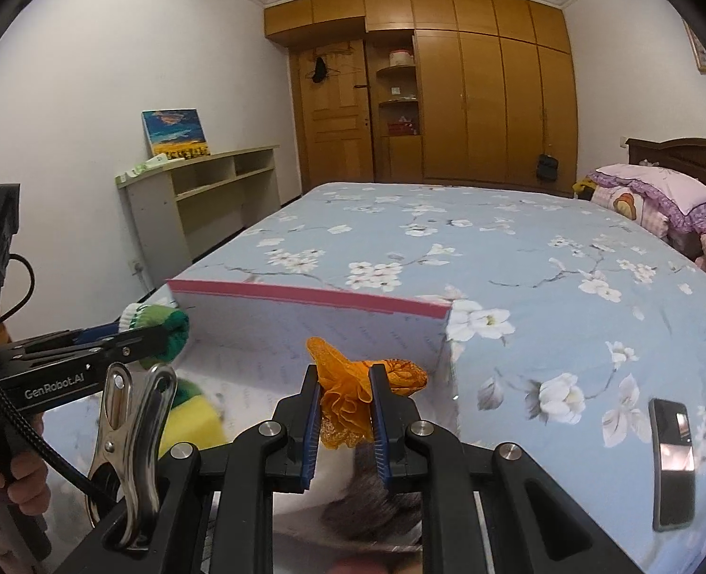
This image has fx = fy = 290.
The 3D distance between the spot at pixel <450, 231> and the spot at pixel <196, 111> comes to 1.9m.
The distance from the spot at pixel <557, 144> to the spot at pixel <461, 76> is 1.1m.
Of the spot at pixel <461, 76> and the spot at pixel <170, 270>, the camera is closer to the spot at pixel <170, 270>.
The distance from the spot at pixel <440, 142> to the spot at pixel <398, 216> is 2.1m.
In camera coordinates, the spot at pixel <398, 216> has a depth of 0.7m.
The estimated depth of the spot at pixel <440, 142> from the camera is 2.4m.
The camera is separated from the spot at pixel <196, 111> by 1.5m.
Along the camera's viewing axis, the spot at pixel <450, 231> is 0.6m out.
